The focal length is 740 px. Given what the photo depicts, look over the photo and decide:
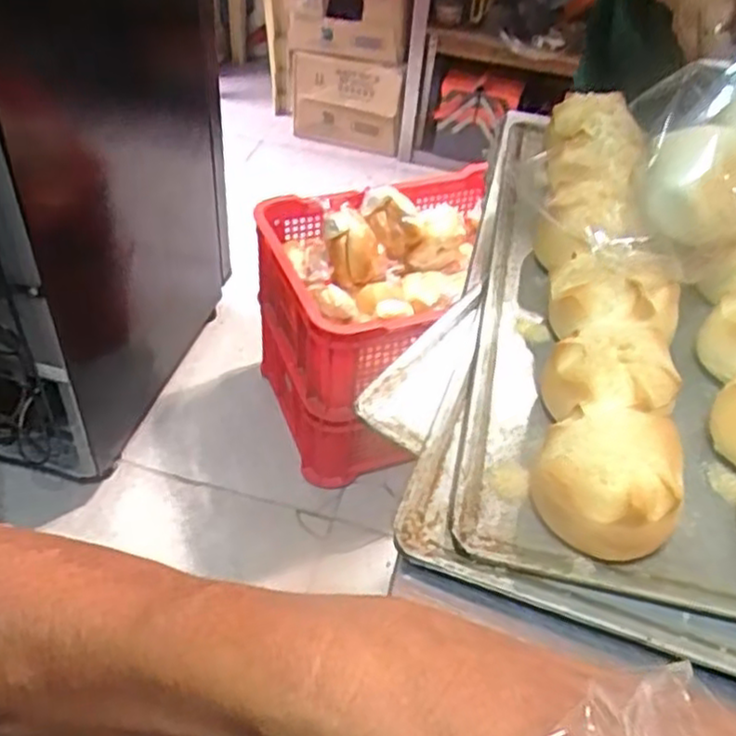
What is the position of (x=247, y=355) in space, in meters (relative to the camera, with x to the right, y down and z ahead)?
(-0.238, -0.025, 1.453)

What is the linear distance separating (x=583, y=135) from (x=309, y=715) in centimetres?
49.8

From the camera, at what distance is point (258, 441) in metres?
1.298

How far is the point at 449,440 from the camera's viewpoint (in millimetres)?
393

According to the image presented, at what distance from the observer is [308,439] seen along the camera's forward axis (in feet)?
3.843

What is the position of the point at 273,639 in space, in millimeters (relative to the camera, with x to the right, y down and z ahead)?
(-22, 63, 170)

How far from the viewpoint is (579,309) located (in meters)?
0.421

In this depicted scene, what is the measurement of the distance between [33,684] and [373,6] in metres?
1.878

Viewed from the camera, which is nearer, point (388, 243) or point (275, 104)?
point (388, 243)

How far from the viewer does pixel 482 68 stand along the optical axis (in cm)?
180.5

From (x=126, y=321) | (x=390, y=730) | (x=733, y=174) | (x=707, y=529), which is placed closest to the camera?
(x=390, y=730)

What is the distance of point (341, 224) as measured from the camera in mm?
1135

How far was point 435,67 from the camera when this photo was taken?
182.1cm

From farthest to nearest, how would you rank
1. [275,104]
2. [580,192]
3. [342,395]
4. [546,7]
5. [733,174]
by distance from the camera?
1. [275,104]
2. [546,7]
3. [342,395]
4. [580,192]
5. [733,174]

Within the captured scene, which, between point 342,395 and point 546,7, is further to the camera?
point 546,7

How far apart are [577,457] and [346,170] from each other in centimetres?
177.2

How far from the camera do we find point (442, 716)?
14.8 centimetres

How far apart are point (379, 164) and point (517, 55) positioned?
0.461m

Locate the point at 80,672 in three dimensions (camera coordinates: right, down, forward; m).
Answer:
(-0.079, 0.083, 0.202)

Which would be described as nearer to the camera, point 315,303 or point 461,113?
point 315,303

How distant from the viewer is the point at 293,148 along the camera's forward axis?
2.119m

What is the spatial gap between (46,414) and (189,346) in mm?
325

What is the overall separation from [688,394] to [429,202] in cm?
92.2
